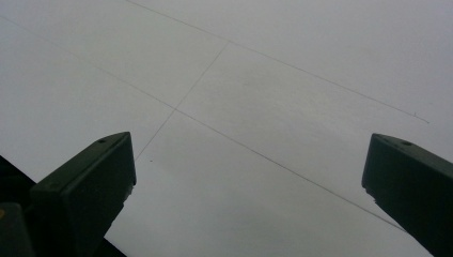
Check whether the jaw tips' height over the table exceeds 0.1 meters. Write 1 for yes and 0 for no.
0
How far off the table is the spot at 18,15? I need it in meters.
About 0.000 meters
